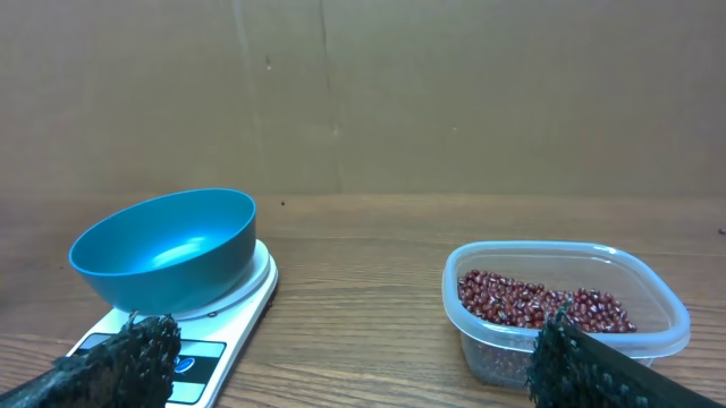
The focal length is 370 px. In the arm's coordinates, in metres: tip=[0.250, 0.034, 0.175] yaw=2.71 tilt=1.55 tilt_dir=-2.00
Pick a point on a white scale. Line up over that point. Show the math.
White scale: pixel (218, 326)
Where the gripper would land: below the picture
Offset right in the picture ≈ -0.144 m
Offset up in the picture ≈ 0.185 m
Picture right, in the arm's axes = (cos(yaw), sin(yaw)) = (cos(2.71), sin(2.71)) = (-0.908, 0.418)
Picture up, in the arm's axes = (-sin(yaw), cos(yaw)) = (-0.418, -0.908)
Move = offset right × picture right + offset up × picture up = -0.144 × (-0.908, 0.418) + 0.185 × (-0.418, -0.908) = (0.053, -0.228) m
Goal = tip + move = (0.250, 0.034) + (0.053, -0.228) = (0.303, -0.194) m
Length of the move = √(0.053² + (-0.228)²) = 0.234 m
Lined up to begin with (within 0.02 m)? 0.234 ≥ 0.02, so no
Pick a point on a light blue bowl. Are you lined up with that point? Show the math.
Light blue bowl: pixel (157, 244)
Where the gripper would land: below the picture
Offset right in the picture ≈ -0.242 m
Offset up in the picture ≈ 0.285 m
Picture right, in the arm's axes = (cos(yaw), sin(yaw)) = (cos(2.71), sin(2.71)) = (-0.908, 0.418)
Picture up, in the arm's axes = (-sin(yaw), cos(yaw)) = (-0.418, -0.908)
Move = offset right × picture right + offset up × picture up = -0.242 × (-0.908, 0.418) + 0.285 × (-0.418, -0.908) = (0.101, -0.360) m
Goal = tip + move = (0.250, 0.034) + (0.101, -0.360) = (0.351, -0.326) m
Length of the move = √(0.101² + (-0.360)²) = 0.374 m
Lined up (within 0.02 m)? 0.374 ≥ 0.02, so no
